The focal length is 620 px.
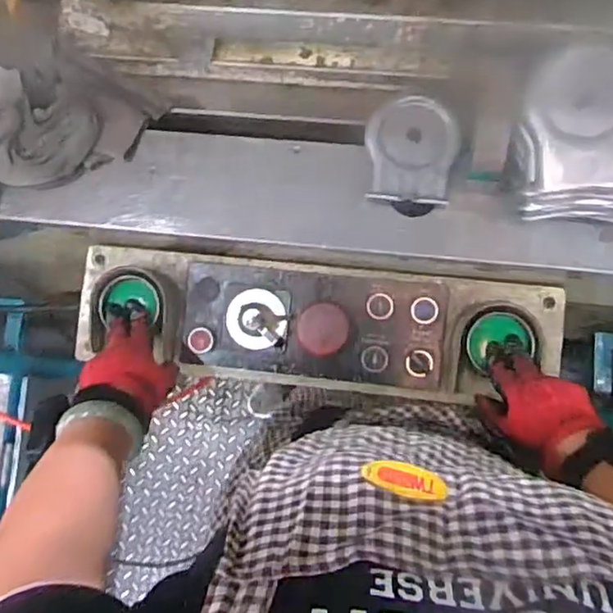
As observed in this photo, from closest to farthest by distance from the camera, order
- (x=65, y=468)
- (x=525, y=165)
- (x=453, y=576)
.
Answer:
(x=453, y=576), (x=65, y=468), (x=525, y=165)

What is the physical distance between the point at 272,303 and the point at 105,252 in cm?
21.2

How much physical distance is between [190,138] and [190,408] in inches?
14.47

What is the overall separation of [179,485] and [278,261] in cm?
34.1

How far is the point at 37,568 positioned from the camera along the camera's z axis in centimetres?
39.9

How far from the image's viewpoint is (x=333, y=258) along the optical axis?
27.34 inches

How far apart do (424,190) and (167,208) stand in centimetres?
27.7

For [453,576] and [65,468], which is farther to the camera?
[65,468]

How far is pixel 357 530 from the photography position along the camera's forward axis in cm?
30.3

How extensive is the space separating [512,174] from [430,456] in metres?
0.284

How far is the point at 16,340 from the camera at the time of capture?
1054 millimetres

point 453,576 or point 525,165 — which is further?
point 525,165

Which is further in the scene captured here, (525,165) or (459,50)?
(459,50)

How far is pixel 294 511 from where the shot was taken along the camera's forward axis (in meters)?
0.315

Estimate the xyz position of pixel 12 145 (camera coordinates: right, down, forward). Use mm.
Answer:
(-302, -165, 636)

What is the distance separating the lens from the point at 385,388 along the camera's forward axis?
68.2 centimetres

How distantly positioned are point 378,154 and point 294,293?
180 millimetres

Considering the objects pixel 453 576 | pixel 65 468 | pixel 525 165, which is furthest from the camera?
pixel 525 165

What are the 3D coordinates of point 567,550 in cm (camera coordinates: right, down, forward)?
(12.1, 11.3, 28.7)

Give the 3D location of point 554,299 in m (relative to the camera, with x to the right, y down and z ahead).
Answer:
(0.273, -0.008, 0.681)

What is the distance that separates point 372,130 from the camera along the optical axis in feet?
2.090

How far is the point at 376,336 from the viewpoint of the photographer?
69.0 cm

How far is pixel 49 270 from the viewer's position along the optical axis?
125.2 cm
